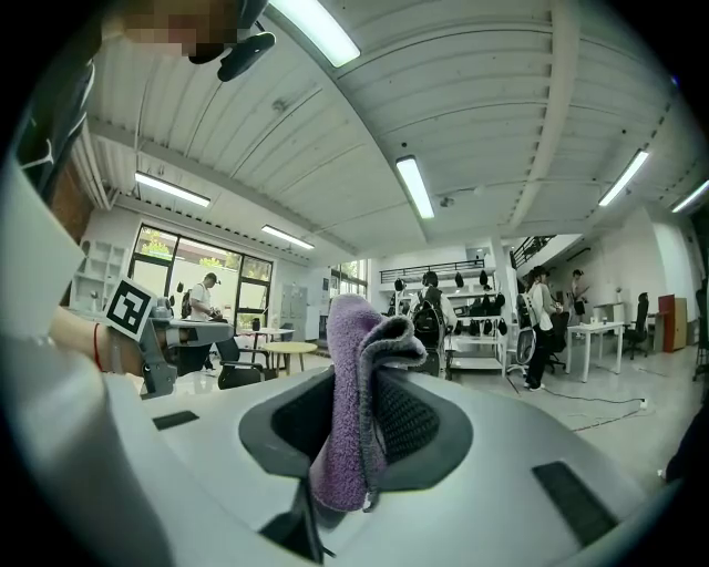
which one is more distant point (384, 188) or point (370, 253)
Options: point (384, 188) | point (370, 253)

point (370, 253)

which one is more distant point (286, 227) or point (278, 266)
Options: point (278, 266) | point (286, 227)

point (278, 266)

which one is more distant point (452, 209) or point (259, 295)
Options: point (259, 295) | point (452, 209)

point (259, 295)

Please tell me the depth of point (393, 206) as seen from the camera.
Options: 2.60 m | 1.19 m

2.60 m

Measure point (278, 266) to point (286, 227), straight line.
Options: 1.53 m | 1.05 m | 3.29 m | 2.24 m

1.53 m

